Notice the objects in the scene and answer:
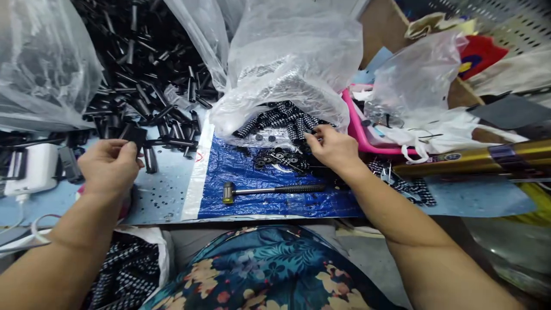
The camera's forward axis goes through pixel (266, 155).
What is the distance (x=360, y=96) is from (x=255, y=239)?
0.586 meters

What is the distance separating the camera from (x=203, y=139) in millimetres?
374

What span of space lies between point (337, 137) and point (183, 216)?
392mm

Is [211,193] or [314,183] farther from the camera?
[314,183]

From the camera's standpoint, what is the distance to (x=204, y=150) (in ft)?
1.178

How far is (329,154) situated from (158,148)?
0.429 meters

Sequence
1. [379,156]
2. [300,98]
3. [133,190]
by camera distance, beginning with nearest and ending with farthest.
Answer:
[300,98], [133,190], [379,156]

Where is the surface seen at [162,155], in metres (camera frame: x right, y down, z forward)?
(-0.277, 0.001, 0.359)

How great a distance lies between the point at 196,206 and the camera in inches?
12.04

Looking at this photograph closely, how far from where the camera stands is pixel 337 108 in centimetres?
23.9

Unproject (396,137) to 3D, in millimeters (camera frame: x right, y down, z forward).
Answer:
(309, -54, 317)

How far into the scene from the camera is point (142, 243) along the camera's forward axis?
1.092 feet

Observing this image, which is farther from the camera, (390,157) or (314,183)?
(390,157)

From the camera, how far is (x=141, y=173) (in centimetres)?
33.2

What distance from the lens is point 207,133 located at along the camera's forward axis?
0.381 metres

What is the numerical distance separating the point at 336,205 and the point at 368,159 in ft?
0.657

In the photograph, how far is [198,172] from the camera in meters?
0.333

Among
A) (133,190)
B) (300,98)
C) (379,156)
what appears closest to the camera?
(300,98)

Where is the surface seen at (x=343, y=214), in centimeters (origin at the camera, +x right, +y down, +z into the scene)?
(19.2, 19.5, 33.1)

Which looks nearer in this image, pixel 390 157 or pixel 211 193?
pixel 211 193

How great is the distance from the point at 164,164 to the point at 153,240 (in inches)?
8.58

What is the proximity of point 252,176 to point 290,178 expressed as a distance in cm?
9.9

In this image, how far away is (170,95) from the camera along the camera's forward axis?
0.424 meters
